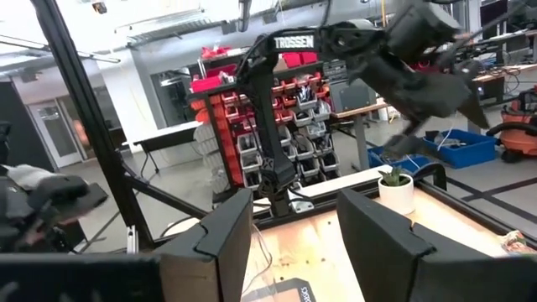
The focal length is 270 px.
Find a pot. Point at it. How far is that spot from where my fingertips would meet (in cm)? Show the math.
Where the fingertips would meet: at (296, 198), depth ~ 10.9 cm
Pot: at (396, 192), depth ~ 60.7 cm
Ahead = object depth - fingertip depth = 60.7 - 10.9 = 49.8 cm
Right of the fingertips ~ 27.4 cm
Down from the fingertips ~ 7.2 cm
Distance = sqrt(ahead**2 + right**2 + down**2) = sqrt(49.8**2 + 27.4**2 + 7.2**2) = 57.3 cm
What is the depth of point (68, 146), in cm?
456.9
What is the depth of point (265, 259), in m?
0.587
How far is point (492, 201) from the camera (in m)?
1.902
